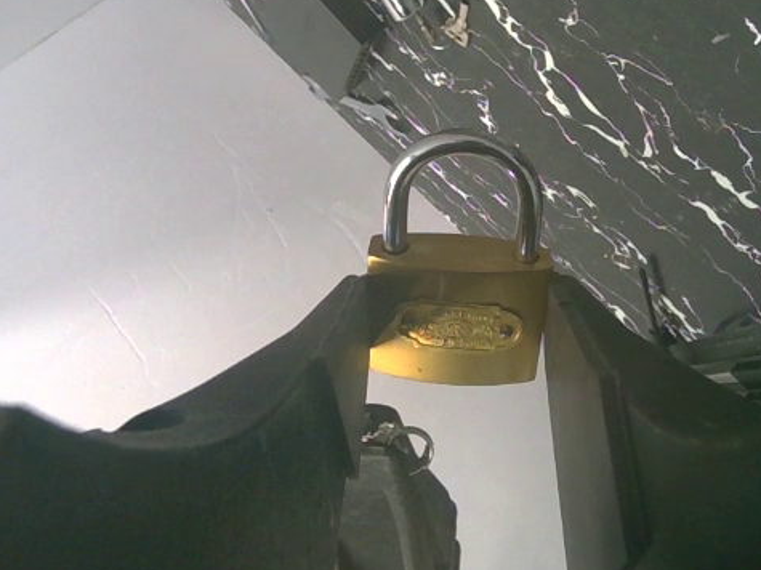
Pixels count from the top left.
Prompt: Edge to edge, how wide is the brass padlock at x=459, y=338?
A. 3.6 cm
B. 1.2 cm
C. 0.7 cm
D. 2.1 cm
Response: A. 3.6 cm

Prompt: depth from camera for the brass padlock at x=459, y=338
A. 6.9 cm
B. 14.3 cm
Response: B. 14.3 cm

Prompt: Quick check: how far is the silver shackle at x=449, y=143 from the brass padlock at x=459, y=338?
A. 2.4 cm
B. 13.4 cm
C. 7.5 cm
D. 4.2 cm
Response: D. 4.2 cm

